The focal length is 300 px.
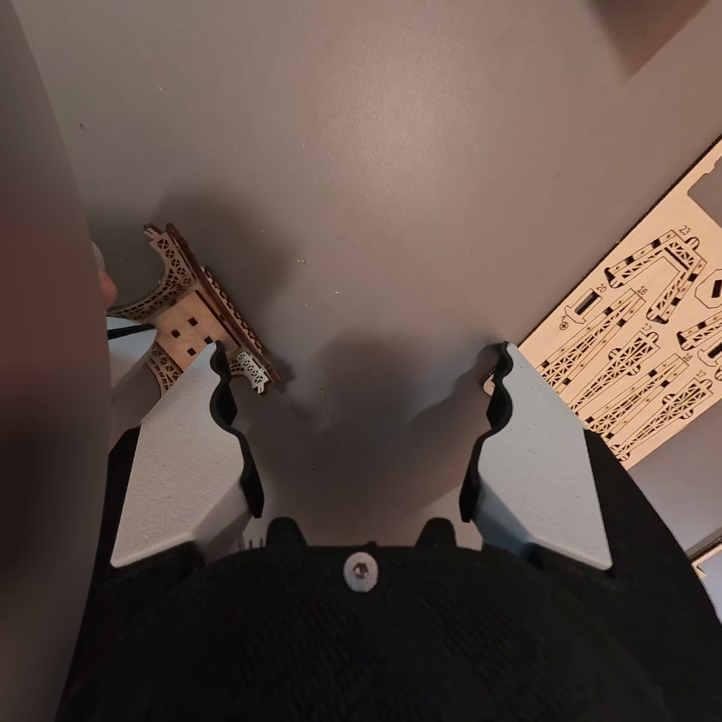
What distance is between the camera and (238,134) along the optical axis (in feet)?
0.411

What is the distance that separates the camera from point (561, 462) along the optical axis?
0.073m

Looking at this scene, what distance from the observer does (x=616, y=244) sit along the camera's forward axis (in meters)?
0.127

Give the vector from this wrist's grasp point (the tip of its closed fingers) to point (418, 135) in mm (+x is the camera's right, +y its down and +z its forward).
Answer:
(23, -76, -31)

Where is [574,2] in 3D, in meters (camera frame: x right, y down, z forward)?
(0.074, -0.125, 0.105)

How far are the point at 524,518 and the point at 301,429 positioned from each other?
0.126 m

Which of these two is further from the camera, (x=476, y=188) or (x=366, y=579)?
(x=476, y=188)

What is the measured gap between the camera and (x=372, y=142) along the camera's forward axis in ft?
0.404

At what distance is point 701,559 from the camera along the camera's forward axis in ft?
0.566

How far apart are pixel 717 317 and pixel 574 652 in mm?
167

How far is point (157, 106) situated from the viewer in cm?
12.4

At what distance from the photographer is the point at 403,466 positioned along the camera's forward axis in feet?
0.562

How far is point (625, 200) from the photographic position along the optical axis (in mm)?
123

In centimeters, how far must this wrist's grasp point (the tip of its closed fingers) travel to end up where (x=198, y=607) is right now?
12.1

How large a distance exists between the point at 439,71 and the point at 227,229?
0.346ft

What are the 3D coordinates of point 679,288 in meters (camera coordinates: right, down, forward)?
(0.137, -0.031, 0.130)

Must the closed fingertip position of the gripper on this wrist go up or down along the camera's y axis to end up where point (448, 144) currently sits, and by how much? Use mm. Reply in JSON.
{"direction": "up", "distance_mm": 72}

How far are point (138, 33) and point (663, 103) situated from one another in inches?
7.90

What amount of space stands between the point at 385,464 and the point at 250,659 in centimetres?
13.5

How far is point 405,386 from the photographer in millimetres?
156

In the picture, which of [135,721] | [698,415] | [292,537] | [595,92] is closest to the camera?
[135,721]

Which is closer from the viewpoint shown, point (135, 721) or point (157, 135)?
point (135, 721)

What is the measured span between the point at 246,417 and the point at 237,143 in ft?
0.425

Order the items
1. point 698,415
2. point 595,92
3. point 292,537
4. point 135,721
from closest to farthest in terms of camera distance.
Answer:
point 135,721 < point 292,537 < point 595,92 < point 698,415

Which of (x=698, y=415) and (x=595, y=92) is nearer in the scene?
(x=595, y=92)

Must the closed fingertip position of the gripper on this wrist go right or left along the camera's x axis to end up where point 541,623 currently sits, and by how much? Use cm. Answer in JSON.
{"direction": "right", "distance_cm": 2.6}

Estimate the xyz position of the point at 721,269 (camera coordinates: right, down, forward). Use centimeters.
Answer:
(15.1, -3.8, 12.7)
